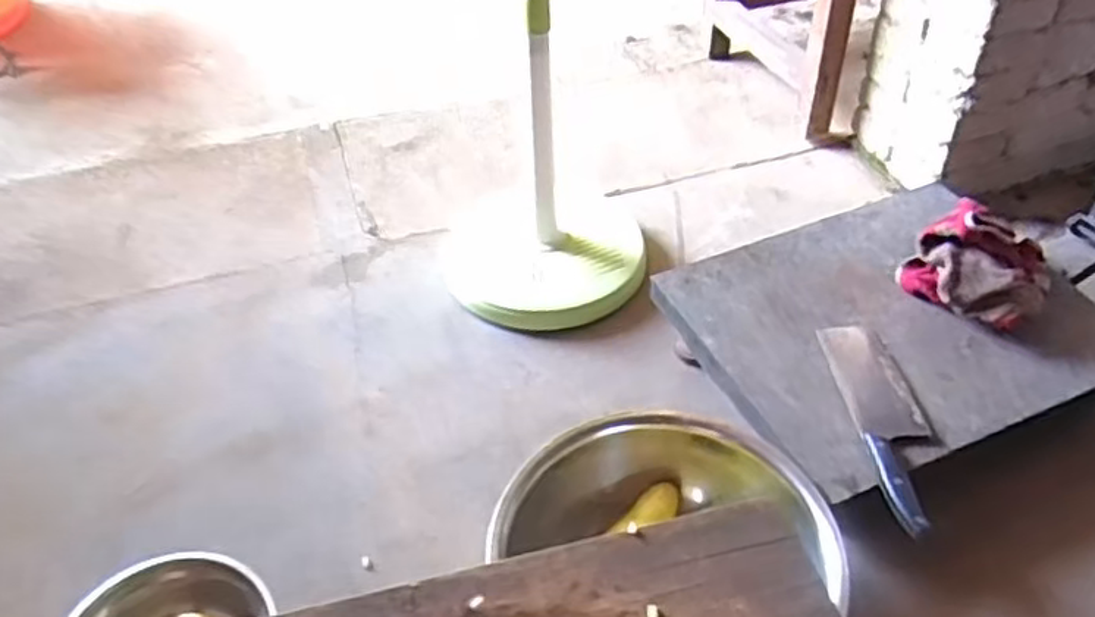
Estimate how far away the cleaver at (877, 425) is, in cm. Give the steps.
Edges: (837, 326), (925, 532)
Actual size: about 26.2 cm
Size in pixels = sqrt((925 - 837)^2 + (532 - 326)^2) = 224 px
Focal length: about 860 px
Depth = focal length * actual size / size in pixels = 860 * 26.2 / 224 = 100.6 cm
